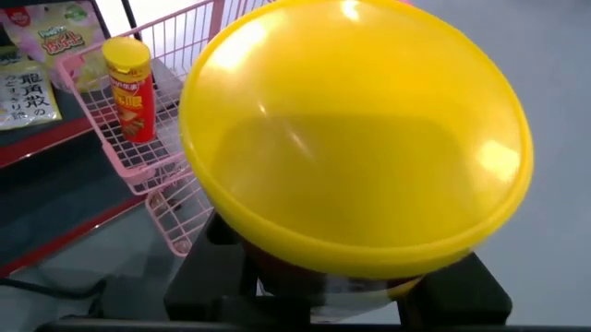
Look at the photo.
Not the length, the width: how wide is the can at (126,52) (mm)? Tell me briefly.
Maybe 70 mm.

